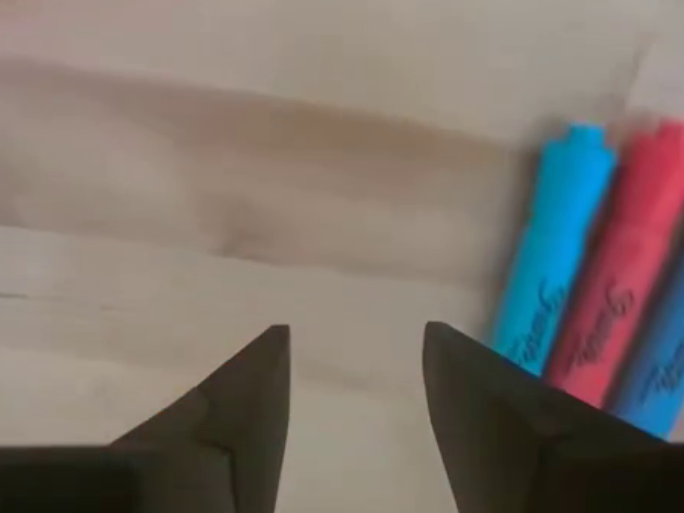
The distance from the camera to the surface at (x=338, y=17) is 131 millimeters.
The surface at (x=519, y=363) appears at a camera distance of 148 millimeters.
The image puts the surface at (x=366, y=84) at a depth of 138 millimeters.
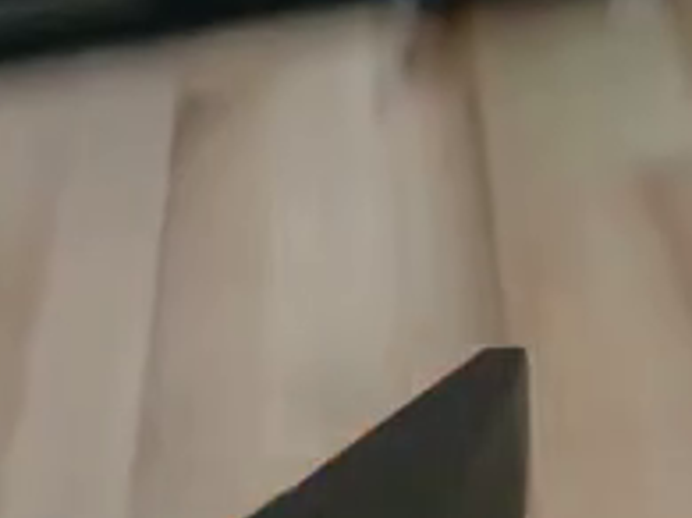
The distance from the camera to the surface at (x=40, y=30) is 593 millimeters.
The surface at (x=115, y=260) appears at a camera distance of 499 millimeters.
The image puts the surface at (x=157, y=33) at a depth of 586 millimeters.
